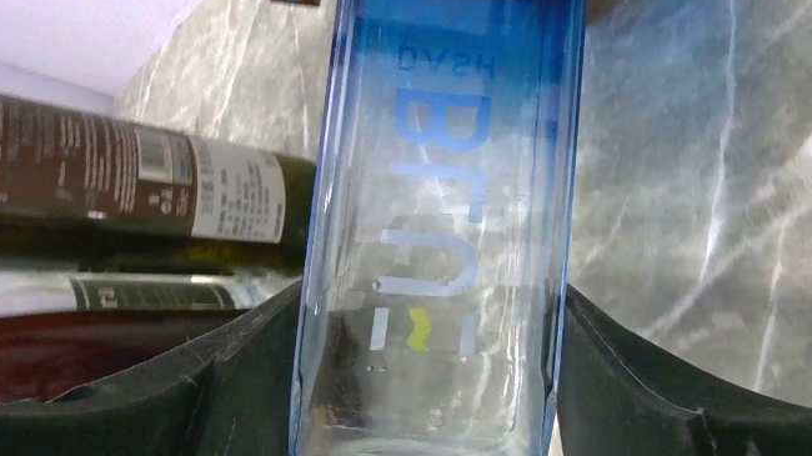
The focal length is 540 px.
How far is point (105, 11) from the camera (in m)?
0.520
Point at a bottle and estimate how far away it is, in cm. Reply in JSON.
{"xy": [54, 188], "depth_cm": 21.2}
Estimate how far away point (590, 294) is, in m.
0.198
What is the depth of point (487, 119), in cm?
12.1
